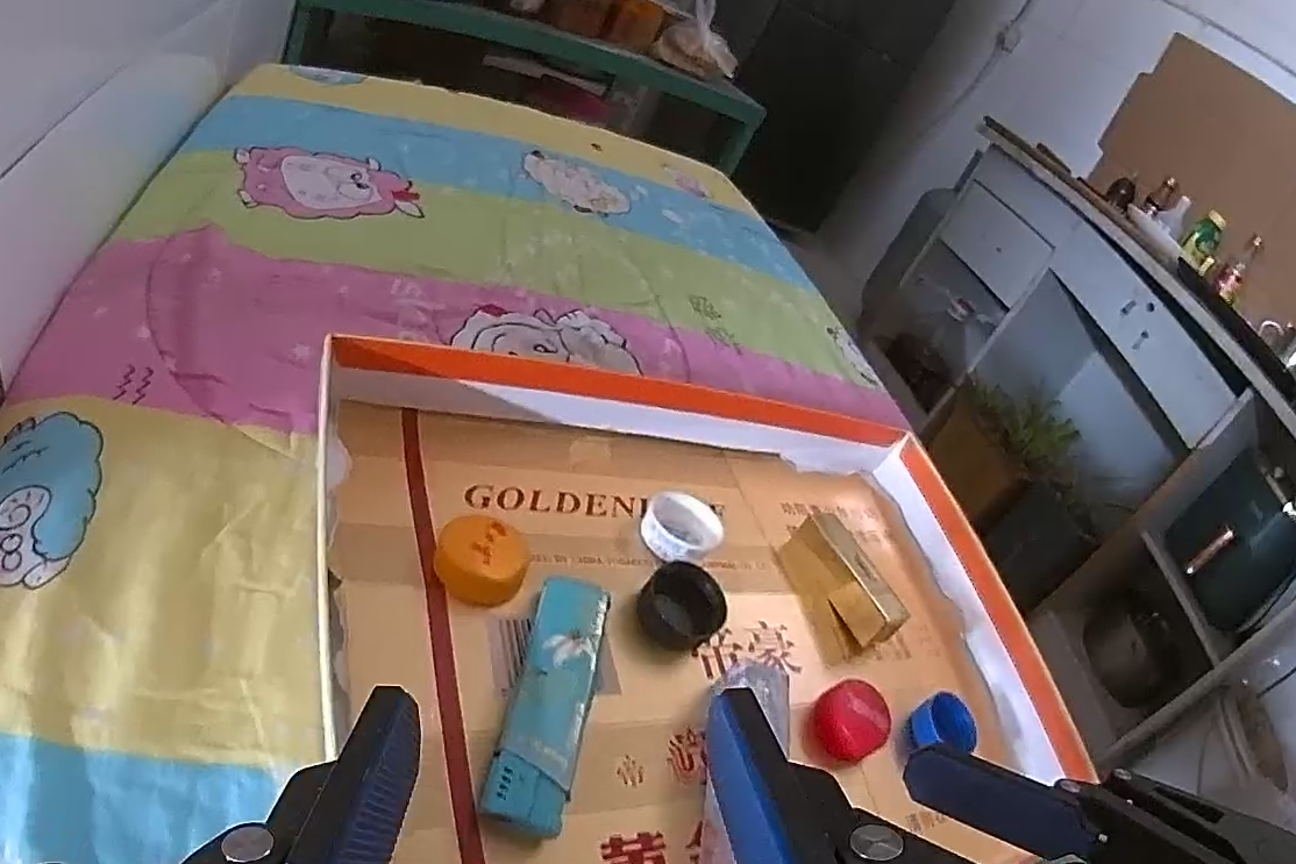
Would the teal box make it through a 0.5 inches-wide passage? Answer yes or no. no
